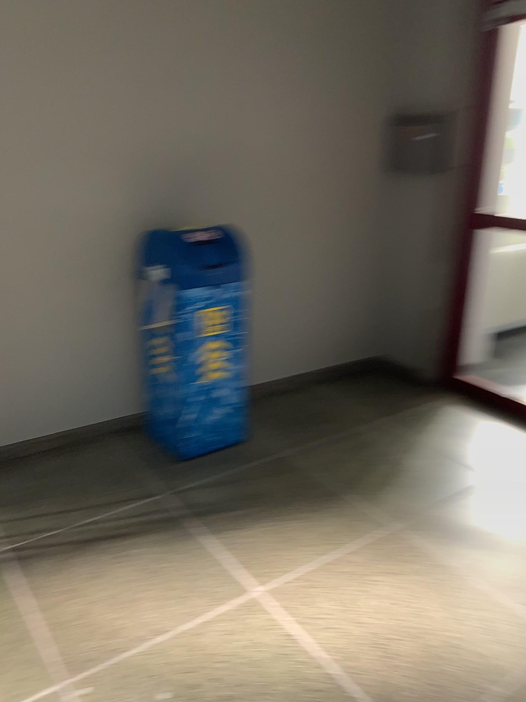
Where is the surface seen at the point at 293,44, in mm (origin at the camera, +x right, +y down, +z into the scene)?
(160, -1595, 3195)

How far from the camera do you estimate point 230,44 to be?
118 inches

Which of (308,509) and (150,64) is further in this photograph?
(150,64)

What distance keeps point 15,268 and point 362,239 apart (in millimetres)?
2093

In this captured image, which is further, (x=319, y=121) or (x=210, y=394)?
(x=319, y=121)

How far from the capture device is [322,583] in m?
2.13

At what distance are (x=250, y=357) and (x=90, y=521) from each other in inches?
58.3

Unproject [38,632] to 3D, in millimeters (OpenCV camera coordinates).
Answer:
(-701, 879, 1904)

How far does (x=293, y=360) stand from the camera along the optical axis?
12.5 ft

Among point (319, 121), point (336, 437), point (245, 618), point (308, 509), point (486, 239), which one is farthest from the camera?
point (486, 239)

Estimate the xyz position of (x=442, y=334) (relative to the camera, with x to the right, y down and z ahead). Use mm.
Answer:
(1117, -103, 3795)

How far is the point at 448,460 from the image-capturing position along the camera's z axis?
2.96m

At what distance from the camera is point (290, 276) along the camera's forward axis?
3.62 meters

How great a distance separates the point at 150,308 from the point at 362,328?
1.67 meters

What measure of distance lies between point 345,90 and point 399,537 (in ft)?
8.03

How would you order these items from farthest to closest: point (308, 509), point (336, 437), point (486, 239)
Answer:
1. point (486, 239)
2. point (336, 437)
3. point (308, 509)

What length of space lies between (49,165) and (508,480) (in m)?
2.49

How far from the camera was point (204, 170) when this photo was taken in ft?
10.2

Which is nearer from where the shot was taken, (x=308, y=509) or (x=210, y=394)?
(x=308, y=509)

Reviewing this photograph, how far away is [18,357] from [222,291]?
39.3 inches

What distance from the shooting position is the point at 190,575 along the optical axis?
216 centimetres

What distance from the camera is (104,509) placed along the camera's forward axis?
99.6 inches

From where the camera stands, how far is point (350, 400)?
12.0 feet
